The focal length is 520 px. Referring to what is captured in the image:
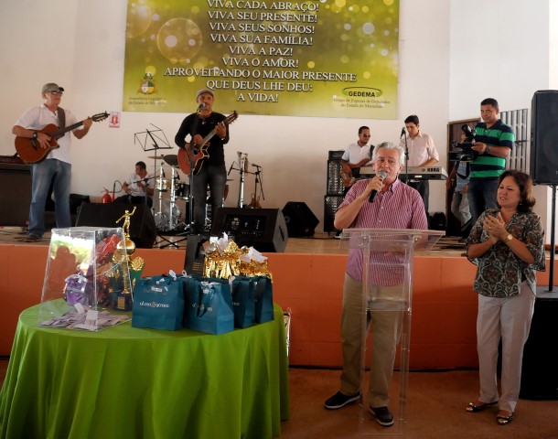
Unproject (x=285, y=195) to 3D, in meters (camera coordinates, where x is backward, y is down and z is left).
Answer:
(-8.56, -0.40, -0.11)

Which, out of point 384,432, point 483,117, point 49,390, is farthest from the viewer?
point 483,117

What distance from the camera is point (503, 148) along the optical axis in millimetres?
4719

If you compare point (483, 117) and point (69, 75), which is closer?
point (483, 117)

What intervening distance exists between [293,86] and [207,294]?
6882 mm

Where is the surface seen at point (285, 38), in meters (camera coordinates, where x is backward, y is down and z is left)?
(-8.38, -2.89, -0.11)

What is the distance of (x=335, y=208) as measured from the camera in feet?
26.3

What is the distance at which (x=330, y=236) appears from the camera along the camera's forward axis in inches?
290

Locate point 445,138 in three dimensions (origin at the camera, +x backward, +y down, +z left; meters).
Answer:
(-8.36, -1.29, -2.66)

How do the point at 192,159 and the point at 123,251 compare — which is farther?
the point at 192,159

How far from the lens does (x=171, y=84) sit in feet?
27.5

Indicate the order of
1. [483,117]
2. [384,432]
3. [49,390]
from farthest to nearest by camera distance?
[483,117], [384,432], [49,390]

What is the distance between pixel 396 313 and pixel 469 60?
6825 millimetres

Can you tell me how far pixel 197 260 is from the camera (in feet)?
9.78

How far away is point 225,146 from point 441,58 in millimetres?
3747

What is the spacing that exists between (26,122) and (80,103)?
3.21 m

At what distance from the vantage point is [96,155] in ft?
27.8

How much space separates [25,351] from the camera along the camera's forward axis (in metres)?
1.94

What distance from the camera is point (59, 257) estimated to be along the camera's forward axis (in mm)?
2031

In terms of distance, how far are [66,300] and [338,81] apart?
7051 mm

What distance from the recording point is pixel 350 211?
8.95ft

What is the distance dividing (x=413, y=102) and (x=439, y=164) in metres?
1.07
